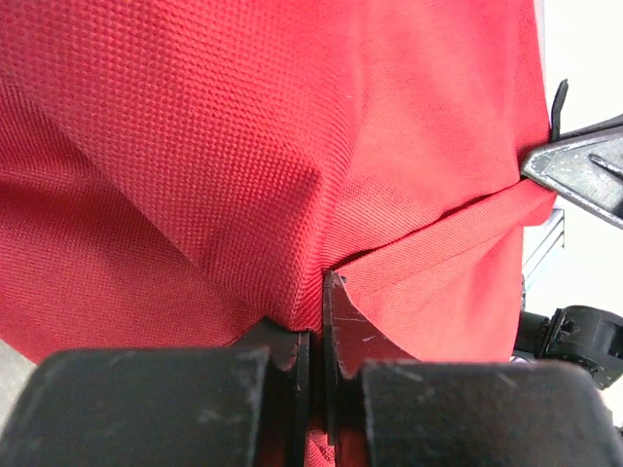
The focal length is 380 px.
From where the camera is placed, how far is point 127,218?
0.429 feet

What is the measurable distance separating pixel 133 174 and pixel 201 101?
2.9 cm

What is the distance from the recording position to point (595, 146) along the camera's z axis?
209 millimetres

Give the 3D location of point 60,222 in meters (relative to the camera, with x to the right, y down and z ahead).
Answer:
(-0.087, -0.004, 0.127)

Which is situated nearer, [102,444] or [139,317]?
[102,444]

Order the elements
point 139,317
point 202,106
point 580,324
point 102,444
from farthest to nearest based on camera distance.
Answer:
point 580,324 > point 139,317 > point 202,106 > point 102,444

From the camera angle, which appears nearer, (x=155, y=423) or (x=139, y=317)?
(x=155, y=423)

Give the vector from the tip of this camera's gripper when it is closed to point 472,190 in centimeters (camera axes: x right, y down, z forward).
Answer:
(8.4, -4.3, 5.8)

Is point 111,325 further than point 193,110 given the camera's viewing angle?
Yes

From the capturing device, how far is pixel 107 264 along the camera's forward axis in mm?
135

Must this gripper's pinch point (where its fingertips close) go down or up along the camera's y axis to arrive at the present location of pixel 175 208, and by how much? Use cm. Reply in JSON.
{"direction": "up", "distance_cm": 2.7}

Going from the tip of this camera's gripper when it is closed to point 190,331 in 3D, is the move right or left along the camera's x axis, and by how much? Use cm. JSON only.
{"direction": "left", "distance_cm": 4.9}

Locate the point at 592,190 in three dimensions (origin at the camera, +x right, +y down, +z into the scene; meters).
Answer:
(0.159, -0.025, 0.217)

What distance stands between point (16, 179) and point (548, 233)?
74.0 centimetres

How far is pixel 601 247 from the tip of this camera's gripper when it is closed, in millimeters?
755

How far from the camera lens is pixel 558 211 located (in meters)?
0.692

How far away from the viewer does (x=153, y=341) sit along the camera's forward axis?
0.144m

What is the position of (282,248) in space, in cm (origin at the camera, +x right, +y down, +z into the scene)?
(-0.9, 0.4, 10.6)

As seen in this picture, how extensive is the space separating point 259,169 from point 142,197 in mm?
35

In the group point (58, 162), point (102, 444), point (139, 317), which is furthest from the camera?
point (139, 317)

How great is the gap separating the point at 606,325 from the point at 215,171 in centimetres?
50.2

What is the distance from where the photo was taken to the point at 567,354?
43.4cm

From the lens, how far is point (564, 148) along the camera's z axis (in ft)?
0.693

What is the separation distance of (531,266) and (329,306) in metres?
0.626

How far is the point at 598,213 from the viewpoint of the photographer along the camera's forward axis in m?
0.220

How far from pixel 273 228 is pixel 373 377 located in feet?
0.258

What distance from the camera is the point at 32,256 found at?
12.7 cm
